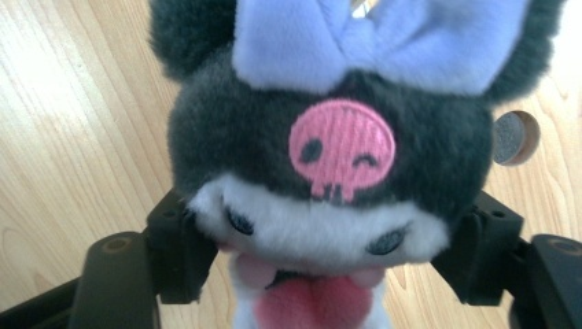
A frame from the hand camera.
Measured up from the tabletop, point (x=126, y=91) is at 0 mm.
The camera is 238 mm above the tabletop.
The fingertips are 131 mm off the tabletop.
